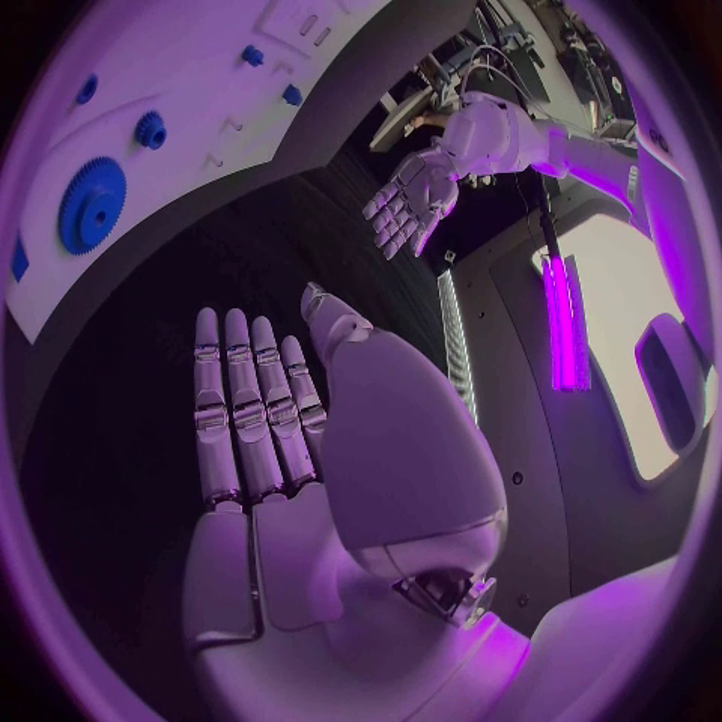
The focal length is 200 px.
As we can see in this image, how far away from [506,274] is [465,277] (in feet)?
1.857

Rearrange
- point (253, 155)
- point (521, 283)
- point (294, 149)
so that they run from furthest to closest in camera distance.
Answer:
1. point (521, 283)
2. point (294, 149)
3. point (253, 155)

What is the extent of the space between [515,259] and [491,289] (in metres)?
0.464

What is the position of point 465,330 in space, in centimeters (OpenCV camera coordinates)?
(111.1, -25.5, 187.9)

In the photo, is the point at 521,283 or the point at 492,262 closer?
the point at 521,283

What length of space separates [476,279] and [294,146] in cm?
241.9

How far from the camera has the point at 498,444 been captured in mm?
1155

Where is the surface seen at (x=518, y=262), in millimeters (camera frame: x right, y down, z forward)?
(1779, -873, 1707)

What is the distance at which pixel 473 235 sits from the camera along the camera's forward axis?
91.13 inches

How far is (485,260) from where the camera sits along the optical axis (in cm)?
212.2

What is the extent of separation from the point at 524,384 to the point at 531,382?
0.060m

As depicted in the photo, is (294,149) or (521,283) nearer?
(294,149)

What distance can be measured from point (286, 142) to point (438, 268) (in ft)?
9.549

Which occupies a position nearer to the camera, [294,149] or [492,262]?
[294,149]

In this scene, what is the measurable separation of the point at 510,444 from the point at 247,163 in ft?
5.420

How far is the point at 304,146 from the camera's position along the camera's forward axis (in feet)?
1.183

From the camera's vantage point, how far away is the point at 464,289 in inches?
86.23

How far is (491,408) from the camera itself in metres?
1.317

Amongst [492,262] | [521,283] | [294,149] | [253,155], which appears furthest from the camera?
[492,262]

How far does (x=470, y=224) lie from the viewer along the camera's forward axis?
2.253 m

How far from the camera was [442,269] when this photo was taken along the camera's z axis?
8.989 feet

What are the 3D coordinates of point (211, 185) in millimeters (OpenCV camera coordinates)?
(-211, -205, 205)

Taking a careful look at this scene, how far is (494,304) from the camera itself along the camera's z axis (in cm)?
173.4
